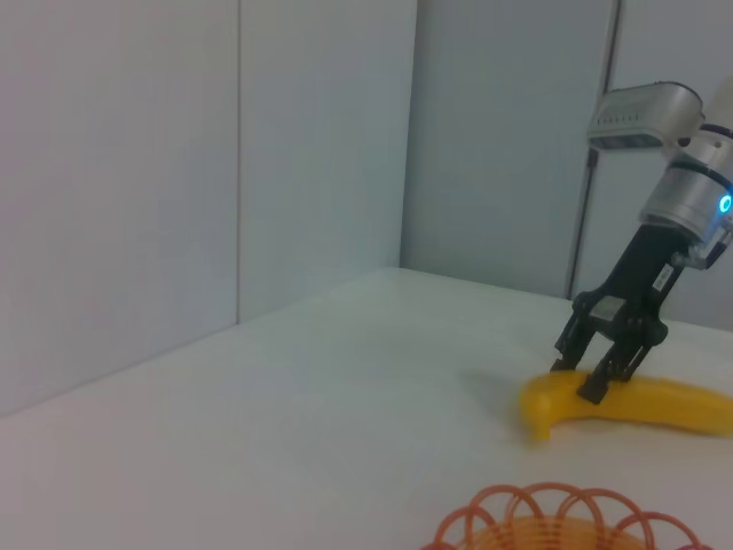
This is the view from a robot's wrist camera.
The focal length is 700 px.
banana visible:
Yes
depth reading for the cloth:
Not in the image
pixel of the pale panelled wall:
column 229, row 173
